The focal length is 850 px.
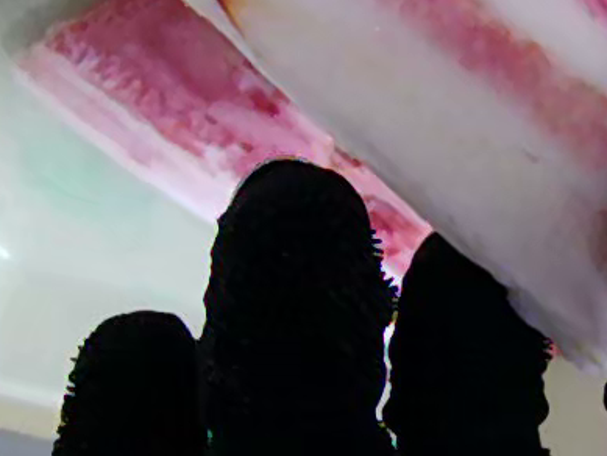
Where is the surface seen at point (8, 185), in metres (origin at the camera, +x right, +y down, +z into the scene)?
(-0.081, -0.011, 0.276)

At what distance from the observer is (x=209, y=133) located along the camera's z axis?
18.8cm

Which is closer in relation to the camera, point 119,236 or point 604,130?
point 604,130

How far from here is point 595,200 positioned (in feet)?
0.320

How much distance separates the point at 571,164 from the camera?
0.098m

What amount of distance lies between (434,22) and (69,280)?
9.07 inches

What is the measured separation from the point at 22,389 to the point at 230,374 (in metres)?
0.218

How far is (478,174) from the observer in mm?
100

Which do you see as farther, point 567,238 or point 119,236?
point 119,236

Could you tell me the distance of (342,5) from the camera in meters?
0.106

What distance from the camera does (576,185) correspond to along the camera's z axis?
3.86 inches

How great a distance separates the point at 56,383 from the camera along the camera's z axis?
29.6 centimetres

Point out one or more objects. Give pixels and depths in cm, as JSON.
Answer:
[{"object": "bacon slice", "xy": [553, 35], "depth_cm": 10.1}]

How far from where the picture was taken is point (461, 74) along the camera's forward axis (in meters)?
0.101

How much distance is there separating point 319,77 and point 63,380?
217mm

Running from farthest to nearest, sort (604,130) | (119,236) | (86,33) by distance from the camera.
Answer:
(119,236)
(86,33)
(604,130)

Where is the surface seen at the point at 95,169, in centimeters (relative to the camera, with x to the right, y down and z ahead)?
(-5.3, -1.5, 25.5)
